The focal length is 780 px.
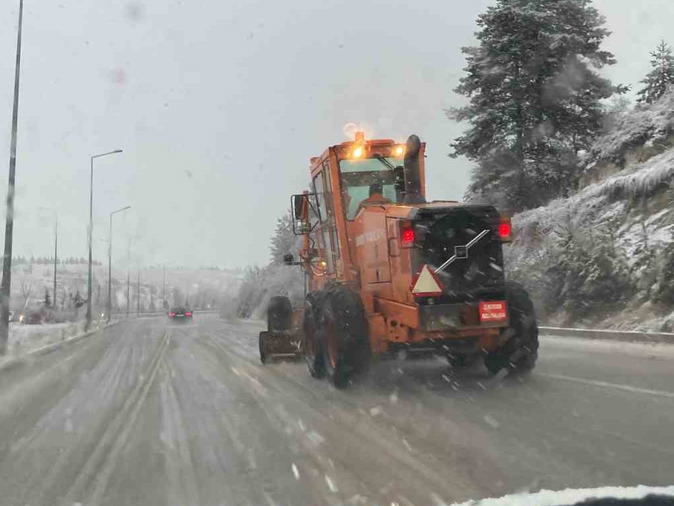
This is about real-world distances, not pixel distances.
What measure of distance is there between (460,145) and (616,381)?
2346 cm

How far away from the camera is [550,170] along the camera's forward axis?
31452mm

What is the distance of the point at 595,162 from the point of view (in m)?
31.0

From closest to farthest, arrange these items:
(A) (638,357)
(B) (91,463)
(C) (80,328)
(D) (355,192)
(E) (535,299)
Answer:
(B) (91,463) → (D) (355,192) → (A) (638,357) → (E) (535,299) → (C) (80,328)

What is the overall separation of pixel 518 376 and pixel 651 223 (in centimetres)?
1476

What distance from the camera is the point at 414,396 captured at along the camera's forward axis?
933 centimetres

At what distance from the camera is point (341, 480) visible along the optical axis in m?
5.38

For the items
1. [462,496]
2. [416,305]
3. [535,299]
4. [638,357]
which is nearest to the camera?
[462,496]

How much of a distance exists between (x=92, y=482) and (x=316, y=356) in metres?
5.93

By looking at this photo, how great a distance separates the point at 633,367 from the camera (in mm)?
11862

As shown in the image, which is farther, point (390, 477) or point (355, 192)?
point (355, 192)

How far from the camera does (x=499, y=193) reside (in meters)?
32.3

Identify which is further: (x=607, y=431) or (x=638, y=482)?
(x=607, y=431)

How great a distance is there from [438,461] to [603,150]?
26.9 metres

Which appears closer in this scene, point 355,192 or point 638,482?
point 638,482

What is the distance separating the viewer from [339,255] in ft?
38.2

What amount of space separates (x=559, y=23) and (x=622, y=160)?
19.1 feet

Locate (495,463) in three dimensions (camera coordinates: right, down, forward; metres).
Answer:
(1.14, 1.52, 5.79)

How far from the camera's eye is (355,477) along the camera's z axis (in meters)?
5.45

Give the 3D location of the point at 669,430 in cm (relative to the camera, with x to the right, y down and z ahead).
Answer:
(277, 148, 677)

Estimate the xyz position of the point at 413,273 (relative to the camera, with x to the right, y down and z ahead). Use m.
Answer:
(0.92, 0.24, 9.52)

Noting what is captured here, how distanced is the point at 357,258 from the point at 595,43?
23633 millimetres

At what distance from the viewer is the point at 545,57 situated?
3013 cm
